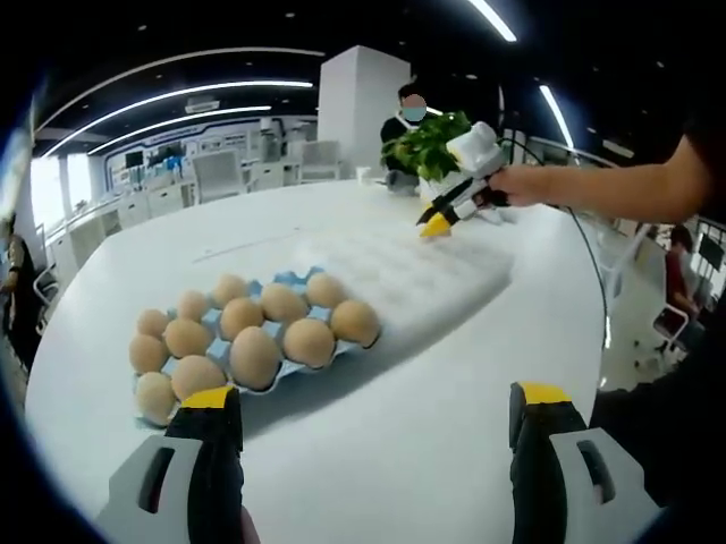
- Order the surface at (x=438, y=340) and the surface at (x=273, y=299) by distance to the camera: which is closest?
- The surface at (x=273, y=299)
- Please determine how far apart the surface at (x=273, y=299) and the surface at (x=296, y=445) are.
- Approx. 12.4 centimeters
- How far from the surface at (x=344, y=212) is the surface at (x=300, y=221)?
- Approx. 13.2 centimeters
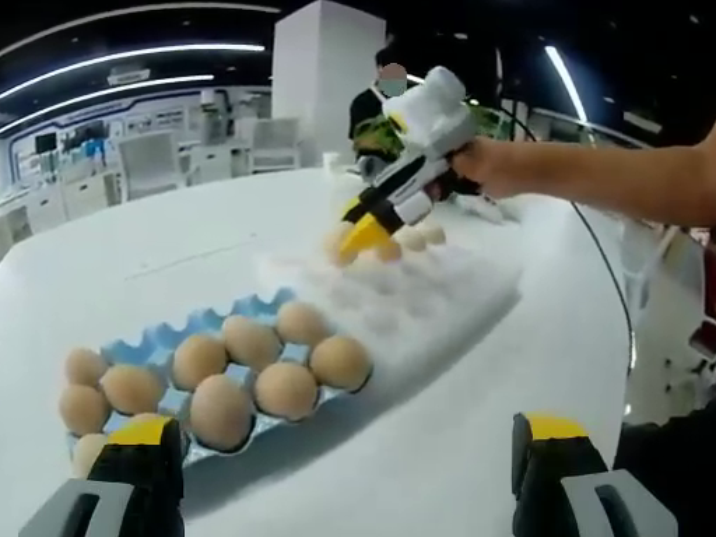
- Order the surface at (x=183, y=87) and the surface at (x=217, y=491) by distance to the camera: which is closest?
- The surface at (x=217, y=491)
- Please determine how far apart the surface at (x=183, y=390) and the surface at (x=183, y=87) are.
- Approx. 587.6 centimeters
- How far from the surface at (x=315, y=67) is the surface at (x=313, y=409)?
- Approx. 335.4 centimeters
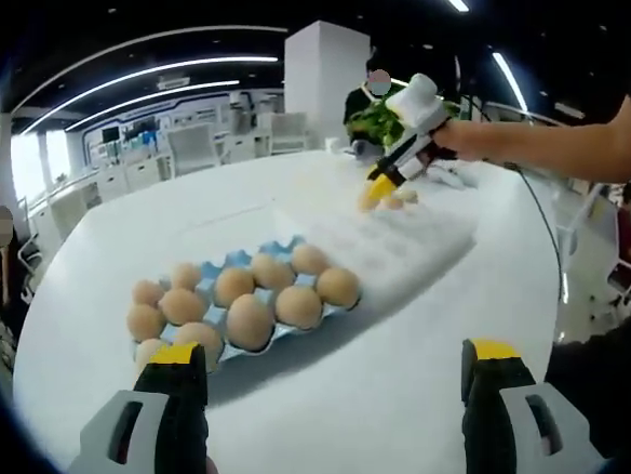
- Order the surface at (x=386, y=244) and the surface at (x=135, y=236) by distance to the camera: which is closest?
- The surface at (x=386, y=244)
- Please determine how far apart the surface at (x=233, y=80) and the surface at (x=386, y=244) are.
- Approx. 579.8 centimeters
- How far from the surface at (x=312, y=87) is the surface at (x=135, y=236)?
- Approx. 319.1 centimeters
